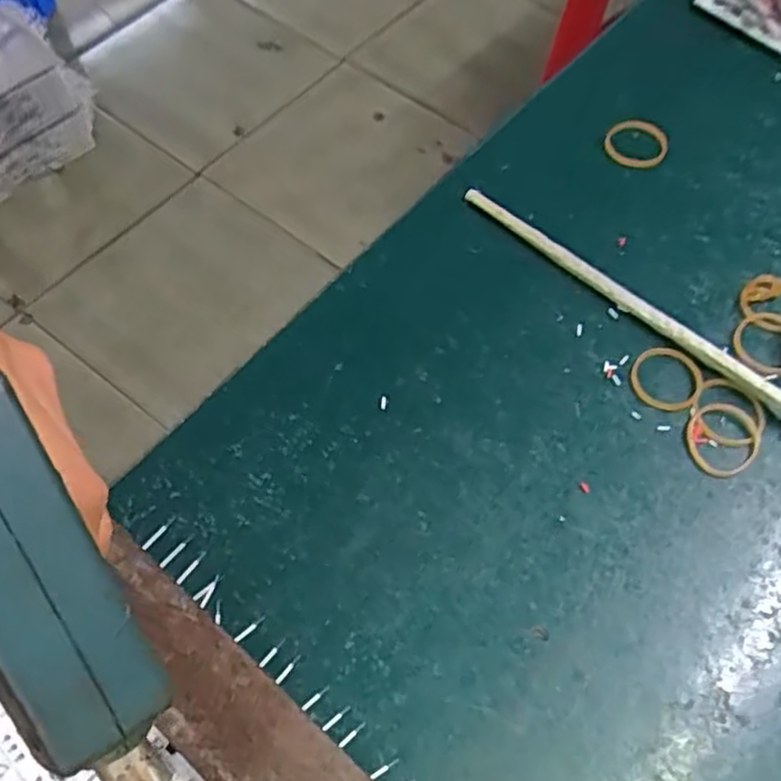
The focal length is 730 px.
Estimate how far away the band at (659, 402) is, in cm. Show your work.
Opposite edges: (628, 380), (704, 380)
True size ≈ 3.1 cm
Size in pixels = 704 − 628 = 76 px
Depth = focal length × true size ÷ size in pixels = 730 × 3.1 ÷ 76 = 29.8 cm
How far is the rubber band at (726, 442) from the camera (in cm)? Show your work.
Opposite edges: (683, 438), (761, 438)
True size ≈ 3.1 cm
Size in pixels = 761 − 683 = 78 px
Depth = focal length × true size ÷ size in pixels = 730 × 3.1 ÷ 78 = 29.0 cm
